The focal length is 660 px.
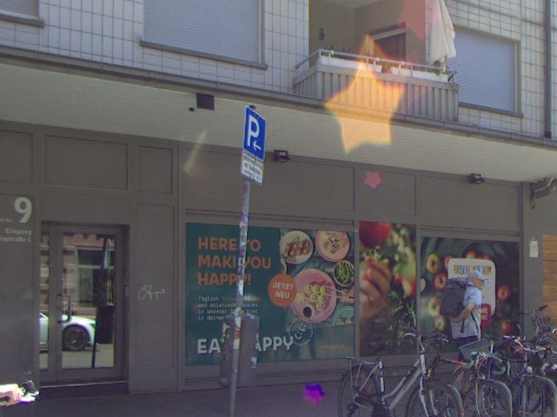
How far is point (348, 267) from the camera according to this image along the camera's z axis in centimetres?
1057

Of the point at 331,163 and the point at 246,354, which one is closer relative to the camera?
the point at 246,354

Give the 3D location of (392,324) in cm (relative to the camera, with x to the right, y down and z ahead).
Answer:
(189, 184, 1077)

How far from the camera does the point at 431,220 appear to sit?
37.2ft

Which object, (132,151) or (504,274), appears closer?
(132,151)

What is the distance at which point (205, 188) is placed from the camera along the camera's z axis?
9.73m

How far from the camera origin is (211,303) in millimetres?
9561

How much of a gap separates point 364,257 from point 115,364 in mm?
4131

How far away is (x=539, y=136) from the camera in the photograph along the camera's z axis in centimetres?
1213

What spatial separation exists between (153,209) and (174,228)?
386mm

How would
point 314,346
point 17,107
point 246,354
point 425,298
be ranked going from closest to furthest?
point 246,354, point 17,107, point 314,346, point 425,298

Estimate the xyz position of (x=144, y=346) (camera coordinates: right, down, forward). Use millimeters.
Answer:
(-1821, 1811, 9119)

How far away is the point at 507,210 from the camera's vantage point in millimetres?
12132

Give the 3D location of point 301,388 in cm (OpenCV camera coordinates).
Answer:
(32, 246, 926)

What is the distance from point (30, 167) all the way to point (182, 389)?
339 centimetres

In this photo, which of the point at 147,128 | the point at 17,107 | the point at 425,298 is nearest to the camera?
the point at 17,107

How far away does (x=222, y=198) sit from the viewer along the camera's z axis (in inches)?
386

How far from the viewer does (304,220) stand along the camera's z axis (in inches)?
406

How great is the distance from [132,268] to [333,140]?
3.38 metres

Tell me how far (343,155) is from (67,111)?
416cm

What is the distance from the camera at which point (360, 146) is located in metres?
10.1

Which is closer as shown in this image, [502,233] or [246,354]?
[246,354]

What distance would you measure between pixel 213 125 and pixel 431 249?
4.48 m
